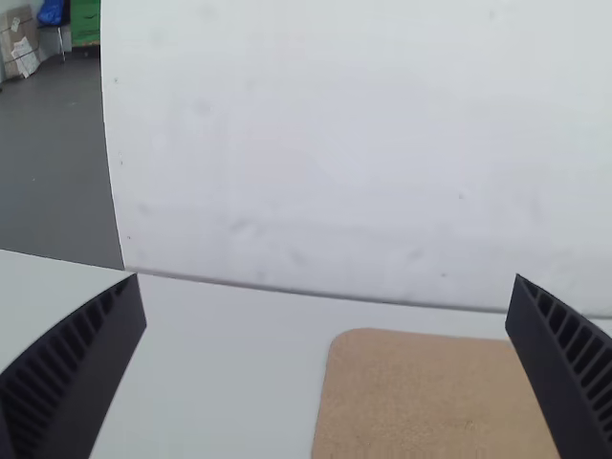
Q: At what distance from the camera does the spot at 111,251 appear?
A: 193.1 centimeters
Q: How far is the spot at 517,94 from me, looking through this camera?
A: 72.3 centimeters
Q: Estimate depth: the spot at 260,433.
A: 42.6 centimeters
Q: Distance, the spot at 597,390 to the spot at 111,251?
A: 205.9 centimeters
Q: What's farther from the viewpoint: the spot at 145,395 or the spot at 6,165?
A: the spot at 6,165
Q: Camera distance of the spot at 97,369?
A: 10.0 centimeters
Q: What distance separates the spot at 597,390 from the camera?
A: 8.7 centimeters
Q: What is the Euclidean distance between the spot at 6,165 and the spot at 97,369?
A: 316.0 centimeters
